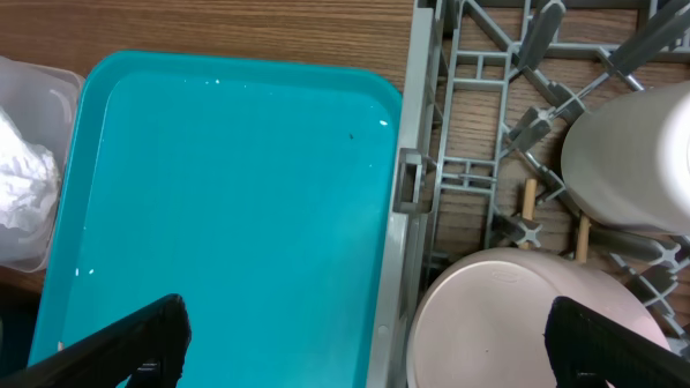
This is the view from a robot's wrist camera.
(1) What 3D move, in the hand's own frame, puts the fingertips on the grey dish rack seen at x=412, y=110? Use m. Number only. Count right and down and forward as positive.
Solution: (+0.021, -0.028, +0.097)
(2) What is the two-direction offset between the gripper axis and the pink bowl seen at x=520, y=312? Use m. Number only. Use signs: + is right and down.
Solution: (+0.067, +0.049)
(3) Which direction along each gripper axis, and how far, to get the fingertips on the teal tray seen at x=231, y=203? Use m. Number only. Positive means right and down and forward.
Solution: (-0.111, +0.074, +0.195)
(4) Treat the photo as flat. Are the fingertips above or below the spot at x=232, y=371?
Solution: above
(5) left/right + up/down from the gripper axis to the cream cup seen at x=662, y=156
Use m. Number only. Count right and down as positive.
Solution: (+0.107, -0.023)
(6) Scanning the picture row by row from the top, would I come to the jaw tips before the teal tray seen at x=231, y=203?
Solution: no
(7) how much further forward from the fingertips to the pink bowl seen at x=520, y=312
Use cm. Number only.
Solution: 5.2
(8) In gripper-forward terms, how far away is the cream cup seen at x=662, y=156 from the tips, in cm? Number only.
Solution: 5.4
